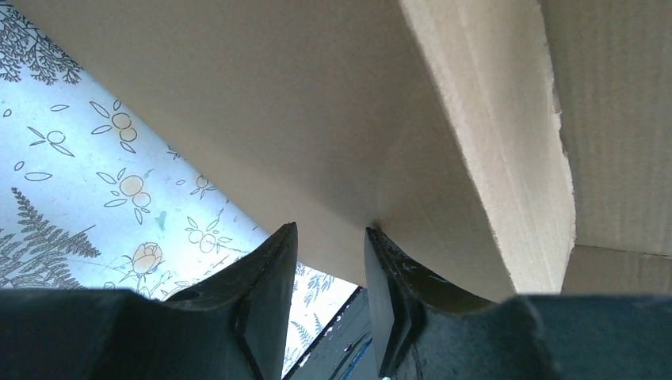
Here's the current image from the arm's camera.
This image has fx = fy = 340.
[request] The point at <70, 283> nearer to the lens than the point at <480, 112>?
[reply] no
[request] Camera distance of the point at <392, 264>, in inches? Tell me briefly.
[reply] Approximately 3.9 inches.
[request] What's the straight distance from the point at <357, 344> over to the point at <155, 142>, in inches? Tell me briefly.
[reply] Somewhere around 10.9 inches.
